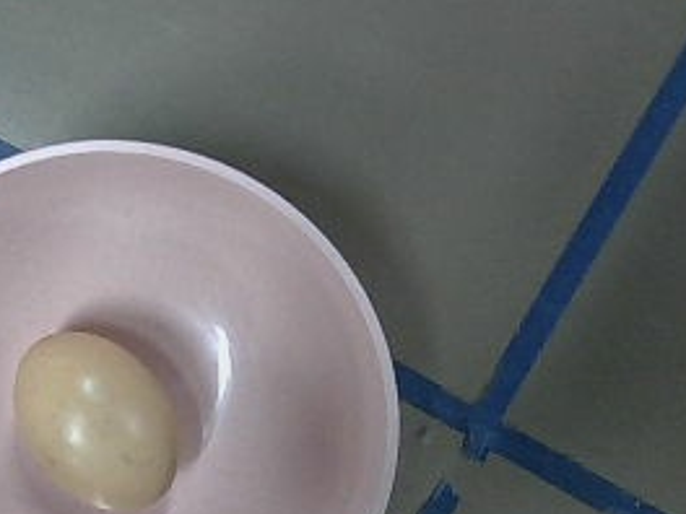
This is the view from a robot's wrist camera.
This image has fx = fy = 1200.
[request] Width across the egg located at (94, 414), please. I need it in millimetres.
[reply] 47
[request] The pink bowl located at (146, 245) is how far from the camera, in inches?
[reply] 14.3
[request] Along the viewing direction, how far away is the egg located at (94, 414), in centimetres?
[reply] 34.7
